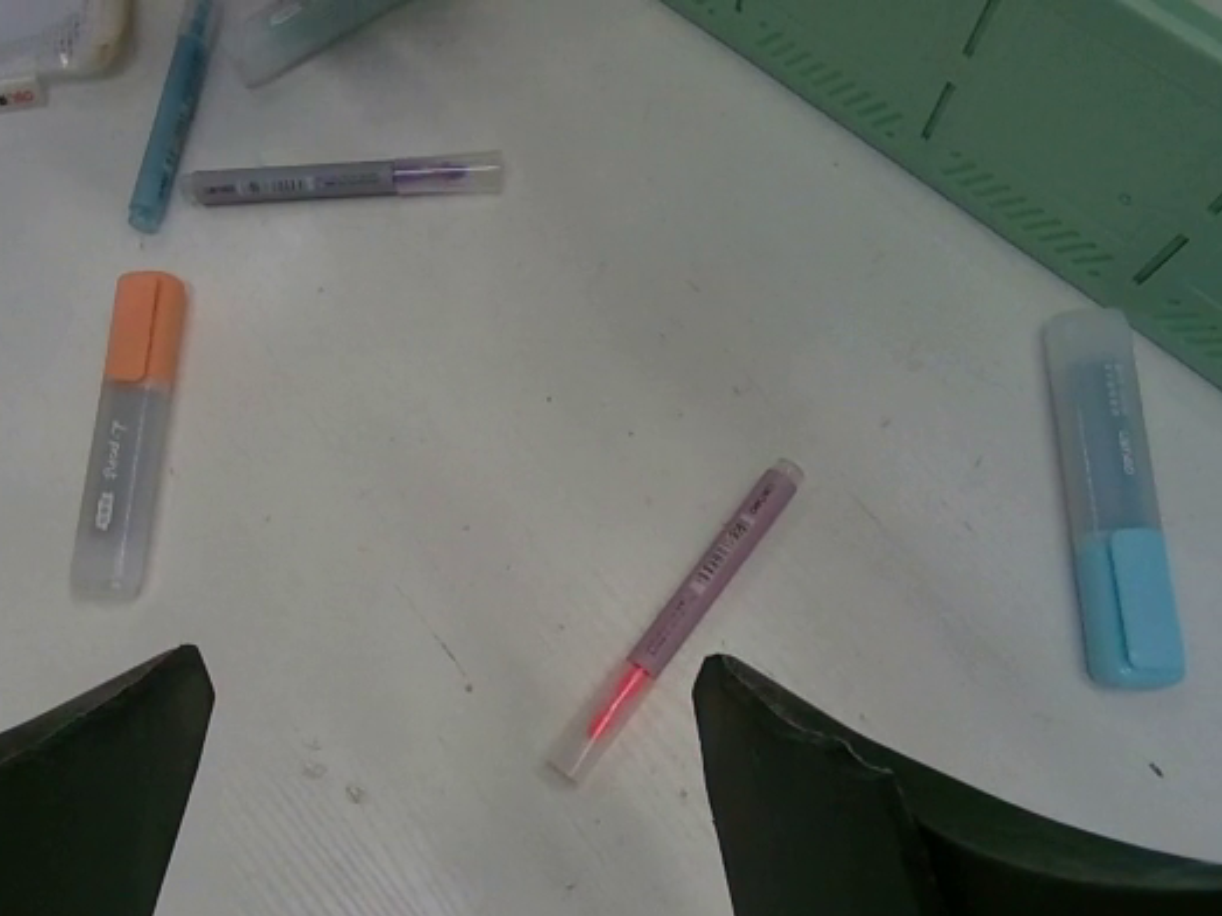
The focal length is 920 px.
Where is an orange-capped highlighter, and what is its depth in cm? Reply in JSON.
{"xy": [117, 519], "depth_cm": 30.5}
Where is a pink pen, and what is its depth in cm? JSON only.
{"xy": [615, 702], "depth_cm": 27.5}
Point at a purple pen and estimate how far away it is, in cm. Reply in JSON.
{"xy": [475, 174], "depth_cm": 32.6}
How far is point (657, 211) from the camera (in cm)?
32.0
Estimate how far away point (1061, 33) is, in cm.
24.0
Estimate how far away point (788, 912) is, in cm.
10.7
